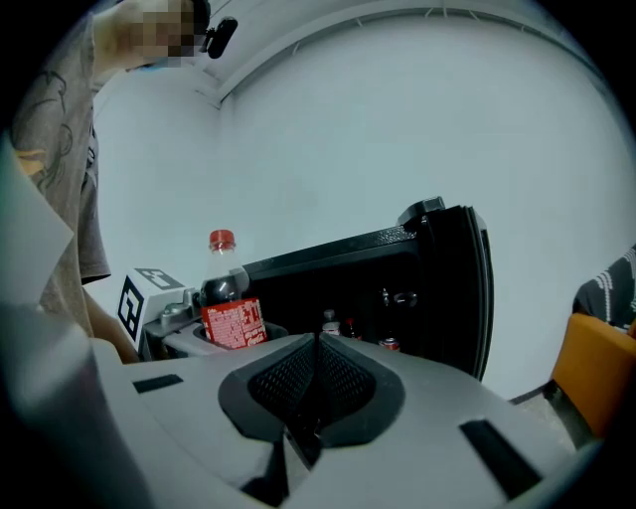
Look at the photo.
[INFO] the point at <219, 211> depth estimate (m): 0.876
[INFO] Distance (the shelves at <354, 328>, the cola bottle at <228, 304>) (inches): 17.0
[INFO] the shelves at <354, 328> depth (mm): 456
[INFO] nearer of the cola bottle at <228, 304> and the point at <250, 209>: cola bottle at <228, 304>
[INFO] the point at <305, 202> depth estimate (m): 0.662
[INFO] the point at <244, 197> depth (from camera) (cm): 79.8
